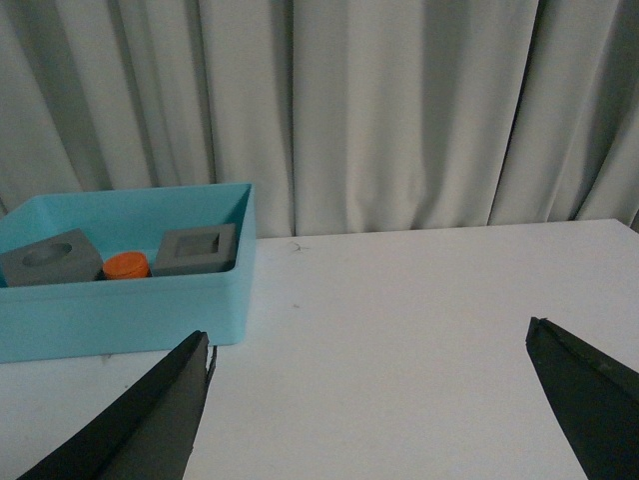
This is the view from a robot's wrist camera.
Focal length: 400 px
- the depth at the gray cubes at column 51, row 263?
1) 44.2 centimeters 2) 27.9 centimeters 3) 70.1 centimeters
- 1)
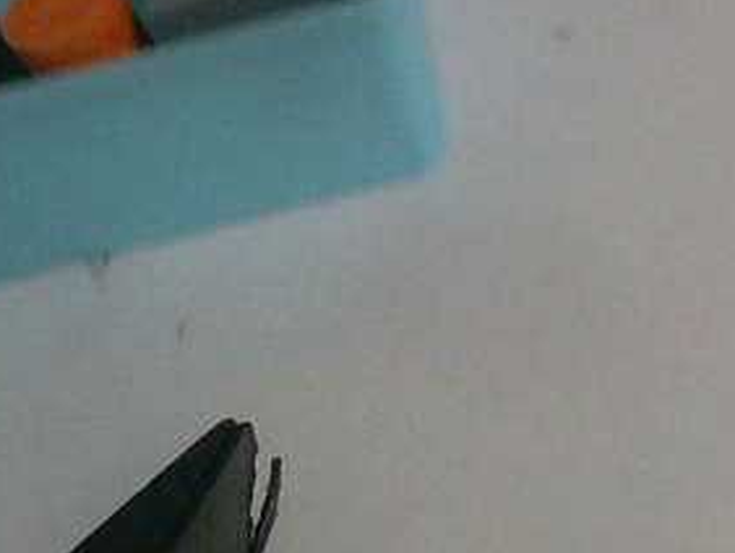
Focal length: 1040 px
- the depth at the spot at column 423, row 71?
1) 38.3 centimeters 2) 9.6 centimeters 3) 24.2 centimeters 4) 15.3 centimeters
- 1)
